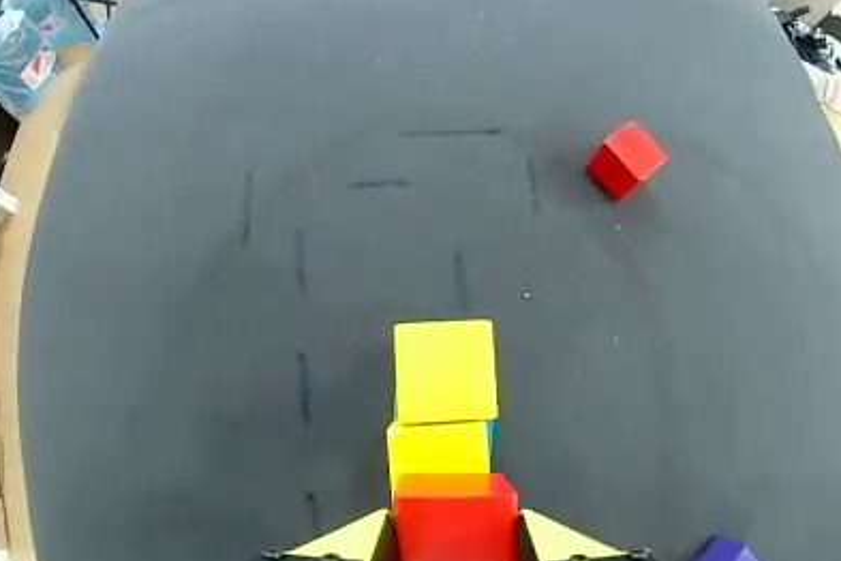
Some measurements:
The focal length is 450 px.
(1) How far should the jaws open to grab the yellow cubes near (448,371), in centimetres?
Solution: 3.0 cm
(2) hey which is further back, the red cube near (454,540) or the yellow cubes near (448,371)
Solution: the yellow cubes
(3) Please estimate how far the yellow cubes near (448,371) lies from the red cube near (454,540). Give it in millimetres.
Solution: 52 mm
